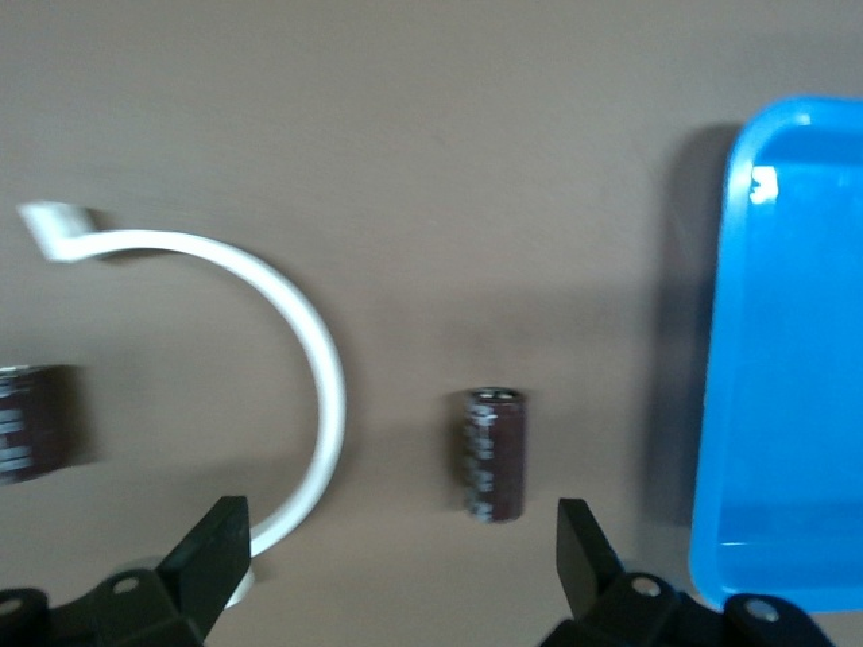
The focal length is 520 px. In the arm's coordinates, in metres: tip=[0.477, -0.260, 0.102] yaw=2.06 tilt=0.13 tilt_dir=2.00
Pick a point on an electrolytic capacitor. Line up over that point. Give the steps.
Electrolytic capacitor: at (495, 454)
Spot straight below the gripper: (389, 431)
Gap right in the picture ≈ 0.049 m
Gap up in the picture ≈ -0.007 m
Picture right, in the arm's axes = (cos(yaw), sin(yaw)) = (cos(2.06), sin(2.06)) = (-0.470, 0.883)
Picture up, in the arm's axes = (-sin(yaw), cos(yaw)) = (-0.883, -0.470)
Move = gap right * picture right + gap up * picture up = 0.049 * (-0.470, 0.883) + (-0.007) * (-0.883, -0.470) = (-0.017, 0.047) m
New position = tip + move = (0.477, -0.260) + (-0.017, 0.047) = (0.460, -0.213) m
Length of the move = sqrt((-0.017)^2 + 0.047^2) = 0.050 m
Lined up already (within 0.02 m)? 0.050 >= 0.02, so no
